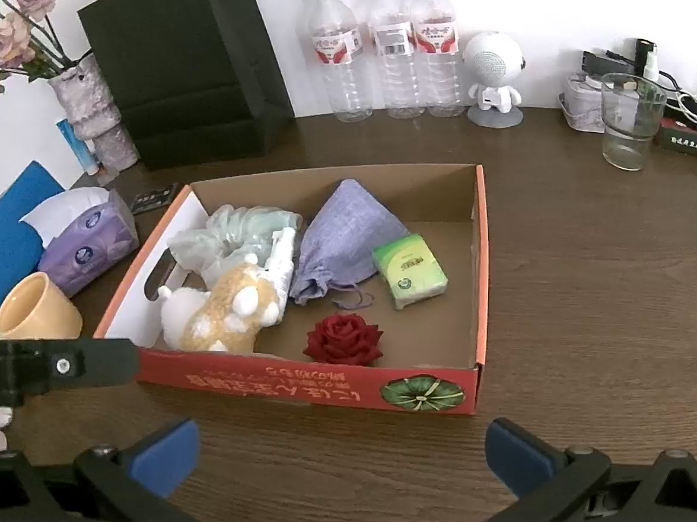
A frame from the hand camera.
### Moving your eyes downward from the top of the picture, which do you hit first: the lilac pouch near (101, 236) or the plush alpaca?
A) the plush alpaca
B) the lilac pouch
B)

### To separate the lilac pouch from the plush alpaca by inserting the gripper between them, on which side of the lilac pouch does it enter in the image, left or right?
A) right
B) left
A)

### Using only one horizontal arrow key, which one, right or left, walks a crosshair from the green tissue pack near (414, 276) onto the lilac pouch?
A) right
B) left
B)

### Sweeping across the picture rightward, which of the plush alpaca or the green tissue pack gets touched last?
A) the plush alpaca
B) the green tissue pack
B)

